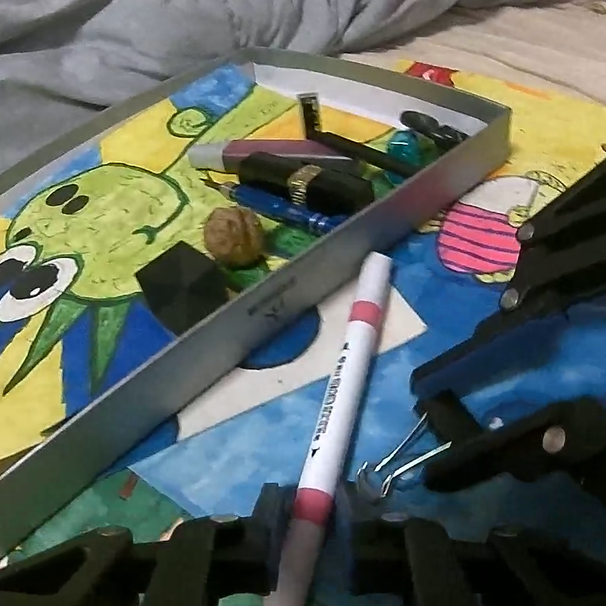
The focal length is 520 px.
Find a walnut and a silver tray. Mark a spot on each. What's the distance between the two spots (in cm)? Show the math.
Walnut: at (234, 235), depth ≈ 23.0 cm
Silver tray: at (304, 304), depth ≈ 21.5 cm
Difference in the image plane ≈ 4.7 cm
Depth difference = 23.0 - 21.5 = 1.5 cm
Total distance = √(difference in the image plane² + depth difference²) = √(4.7² + 1.5²) = 4.9 cm
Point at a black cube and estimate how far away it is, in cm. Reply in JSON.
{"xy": [179, 283], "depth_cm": 21.4}
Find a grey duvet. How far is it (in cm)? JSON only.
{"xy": [96, 0], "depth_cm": 32.1}
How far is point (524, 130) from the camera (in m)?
0.294
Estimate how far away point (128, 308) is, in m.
0.241
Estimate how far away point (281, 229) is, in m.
0.260
